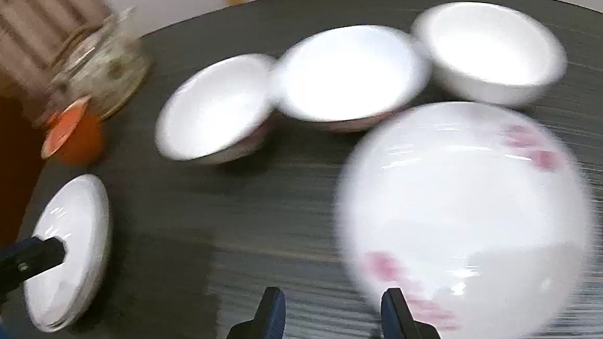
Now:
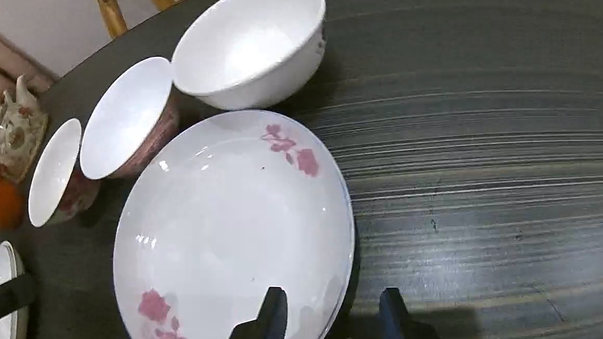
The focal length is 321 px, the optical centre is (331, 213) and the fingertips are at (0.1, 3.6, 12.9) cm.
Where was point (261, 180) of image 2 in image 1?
[496, 169]
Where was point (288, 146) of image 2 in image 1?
[528, 145]
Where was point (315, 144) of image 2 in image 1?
[552, 149]
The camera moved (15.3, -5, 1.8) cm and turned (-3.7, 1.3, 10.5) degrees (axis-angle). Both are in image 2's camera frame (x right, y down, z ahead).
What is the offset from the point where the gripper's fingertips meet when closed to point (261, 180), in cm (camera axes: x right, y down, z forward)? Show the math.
Same point in image 1: (496, 169)
Lens distortion: too large to triangulate
Depth by eye ≈ 19.6 cm
Right of the camera ≈ -4.4 cm
Down from the camera ≈ -2.1 cm
Offset = (right, down, depth) - fingertips = (-4.4, -2.1, 19.6) - (0.1, 3.6, 12.9) = (-4.5, -5.7, 6.7) cm
Would the fingertips close on that exact spot? no
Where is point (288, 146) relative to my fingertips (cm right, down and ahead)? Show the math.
Same point in image 1: (528, 145)
Lens distortion: too large to triangulate
Depth by eye ≈ 18.4 cm
Right of the camera = (x - centre x) × depth / focal length = (288 - 331) × 18.4 / 321 = -2.5 cm
Down from the camera = (y - centre y) × depth / focal length = (146 - 213) × 18.4 / 321 = -3.8 cm
Offset = (right, down, depth) - fingertips = (-2.5, -3.8, 18.4) - (0.1, 3.6, 12.9) = (-2.6, -7.4, 5.5) cm
Would the fingertips close on that exact spot? no
